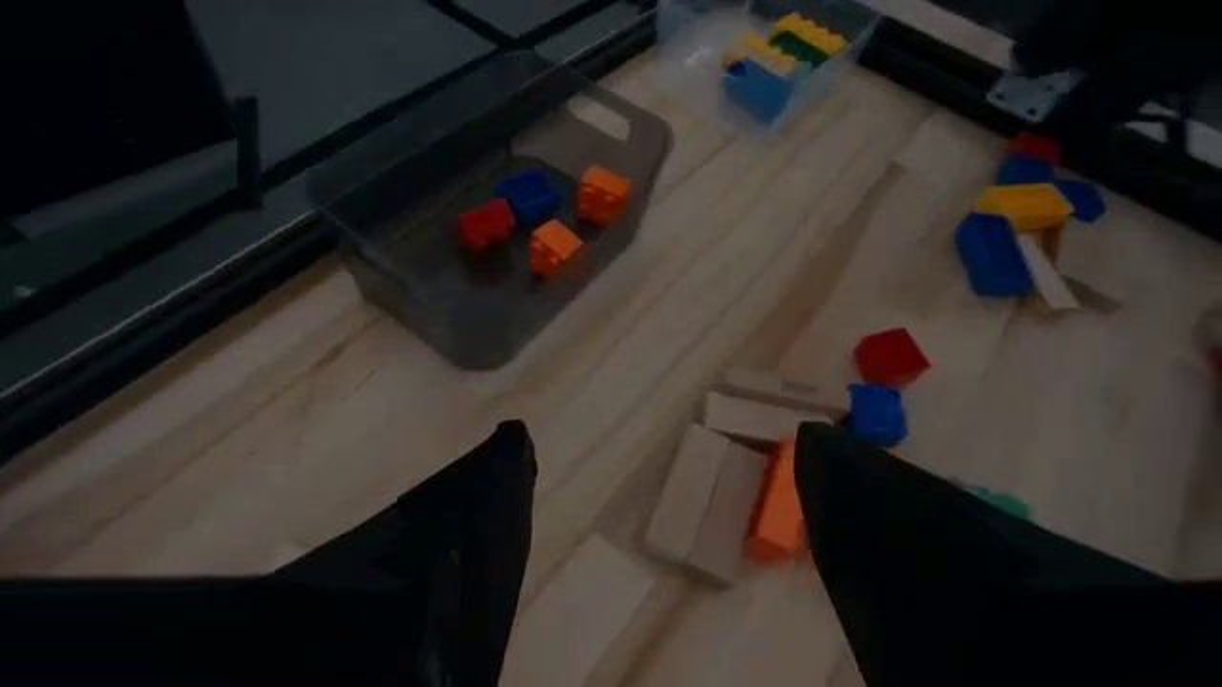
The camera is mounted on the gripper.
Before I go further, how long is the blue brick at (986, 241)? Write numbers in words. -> three inches
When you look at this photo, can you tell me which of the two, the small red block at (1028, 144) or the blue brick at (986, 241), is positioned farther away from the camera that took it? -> the small red block
